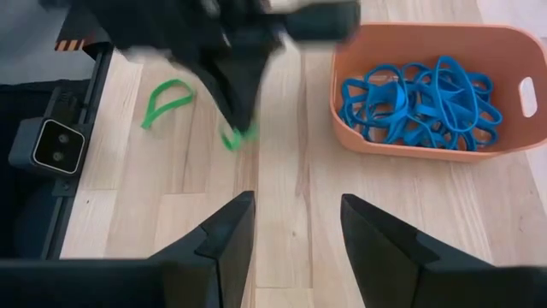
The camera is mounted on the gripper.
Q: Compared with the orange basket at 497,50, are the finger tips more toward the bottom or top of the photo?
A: bottom
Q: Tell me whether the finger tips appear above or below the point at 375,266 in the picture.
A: above
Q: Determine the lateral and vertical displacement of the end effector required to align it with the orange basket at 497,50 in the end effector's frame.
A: 17.4 centimeters right, 5.7 centimeters up
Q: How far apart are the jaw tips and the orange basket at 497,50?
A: approx. 23.6 centimeters
